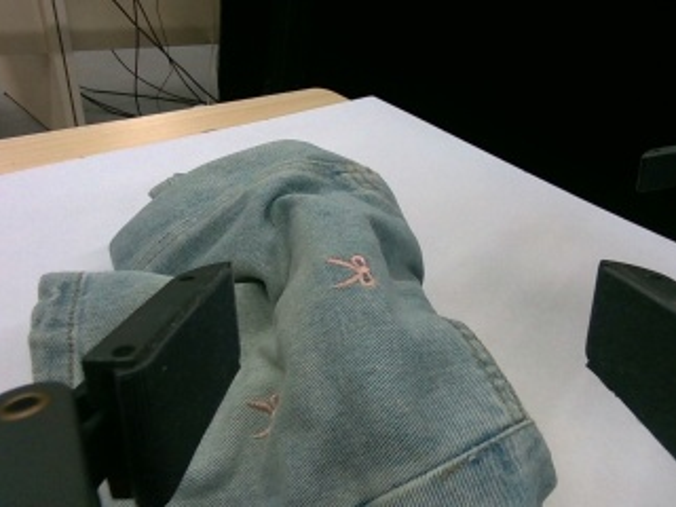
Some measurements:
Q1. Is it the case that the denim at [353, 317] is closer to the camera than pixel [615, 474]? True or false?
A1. true

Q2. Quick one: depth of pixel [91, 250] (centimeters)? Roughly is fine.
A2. 33 cm

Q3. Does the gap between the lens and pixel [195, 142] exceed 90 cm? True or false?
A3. false

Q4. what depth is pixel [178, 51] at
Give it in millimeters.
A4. 1760 mm

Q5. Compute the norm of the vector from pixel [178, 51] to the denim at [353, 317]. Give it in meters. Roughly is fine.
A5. 1.88 m

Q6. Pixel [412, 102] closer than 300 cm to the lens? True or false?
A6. true

